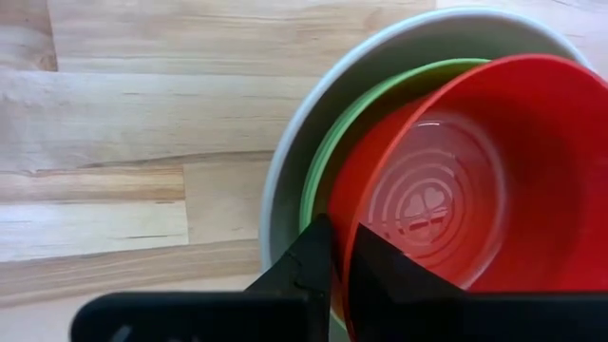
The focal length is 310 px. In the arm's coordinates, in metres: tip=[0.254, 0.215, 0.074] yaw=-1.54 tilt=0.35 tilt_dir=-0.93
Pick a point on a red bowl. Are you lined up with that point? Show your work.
Red bowl: at (456, 190)
Going straight down, the gripper lands at: (290, 190)
Offset right in the picture: about 0.062 m
Offset up in the picture: about 0.007 m
Picture right, in the arm's axes = (cos(yaw), sin(yaw)) = (cos(-1.54), sin(-1.54)) = (0.031, -1.000)
Picture up, in the arm's axes = (-sin(yaw), cos(yaw)) = (1.000, 0.031)
Move = offset right * picture right + offset up * picture up = 0.062 * (0.031, -1.000) + 0.007 * (1.000, 0.031) = (0.009, -0.062) m
Target = tip + move = (0.254, 0.215) + (0.009, -0.062) = (0.263, 0.153) m
Distance to move = sqrt(0.009^2 + (-0.062)^2) = 0.063 m
Lined up (within 0.02 m)? 0.063 >= 0.02, so no
